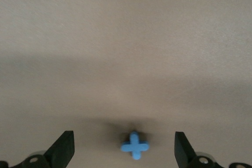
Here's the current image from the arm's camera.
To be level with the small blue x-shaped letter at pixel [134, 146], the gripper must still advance 0.7 inches.
